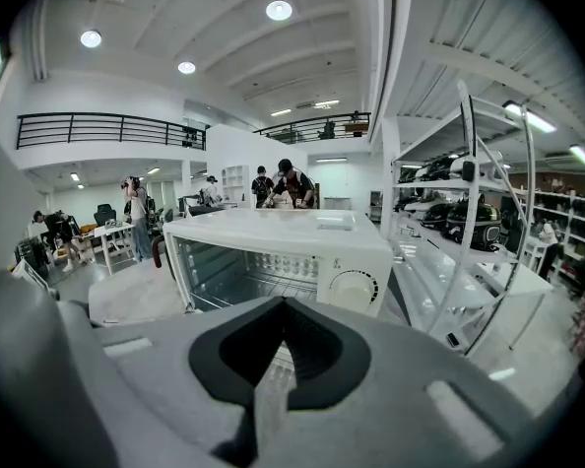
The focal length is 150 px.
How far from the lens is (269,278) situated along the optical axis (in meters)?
0.496

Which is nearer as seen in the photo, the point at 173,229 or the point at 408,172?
the point at 173,229

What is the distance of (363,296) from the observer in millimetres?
137

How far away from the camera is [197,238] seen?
0.744 feet

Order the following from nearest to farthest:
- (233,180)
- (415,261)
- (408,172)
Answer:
(415,261)
(408,172)
(233,180)

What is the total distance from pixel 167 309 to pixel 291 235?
1.578ft

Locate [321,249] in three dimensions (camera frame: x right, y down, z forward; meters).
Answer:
(0.031, 0.017, 0.156)

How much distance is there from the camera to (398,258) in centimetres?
214.3

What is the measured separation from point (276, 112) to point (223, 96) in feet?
8.266

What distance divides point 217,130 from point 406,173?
5324 millimetres

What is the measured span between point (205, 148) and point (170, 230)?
6064mm

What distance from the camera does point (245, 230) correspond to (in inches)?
8.33

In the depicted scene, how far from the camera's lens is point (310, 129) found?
15.026 ft

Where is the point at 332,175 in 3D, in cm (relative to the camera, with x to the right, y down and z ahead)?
(146.4, -210.0, 508.2)

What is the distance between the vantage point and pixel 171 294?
16.63 inches

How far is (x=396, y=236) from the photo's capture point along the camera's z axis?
7.595 ft

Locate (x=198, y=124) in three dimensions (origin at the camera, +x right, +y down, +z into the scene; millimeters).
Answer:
(-3635, -4210, 4286)

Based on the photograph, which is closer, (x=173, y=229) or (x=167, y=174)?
(x=173, y=229)

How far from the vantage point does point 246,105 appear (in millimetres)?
5207

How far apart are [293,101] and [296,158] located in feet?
13.604

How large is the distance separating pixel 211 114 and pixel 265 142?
3444 mm

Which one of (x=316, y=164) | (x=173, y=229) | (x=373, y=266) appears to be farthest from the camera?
(x=316, y=164)

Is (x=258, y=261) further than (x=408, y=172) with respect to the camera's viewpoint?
No
